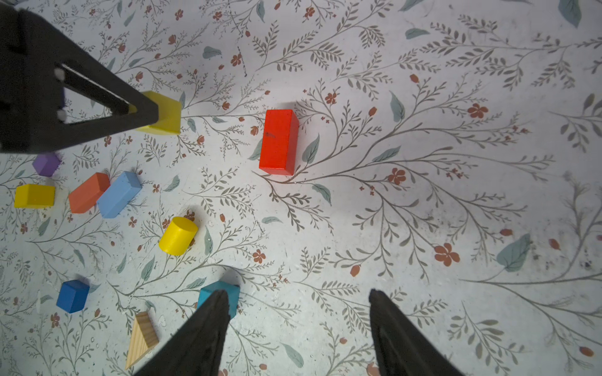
Question: I need the approach-axis distance from the fingertips to the blue cube at (74,289).
1) 26 cm
2) 13 cm
Answer: 2) 13 cm

Question: Determine if the yellow cylinder at (180,231) is positioned left of the end effector.
1) Yes
2) No
Answer: 1) Yes

Question: The yellow cylinder at (180,231) — how far ahead of the fingertips along the approach axis?
1) 27 cm
2) 12 cm
3) 6 cm
Answer: 2) 12 cm

Question: How far should you strafe to line up with the blue cube at (74,289)?
1) right 30 cm
2) left 30 cm
Answer: 2) left 30 cm

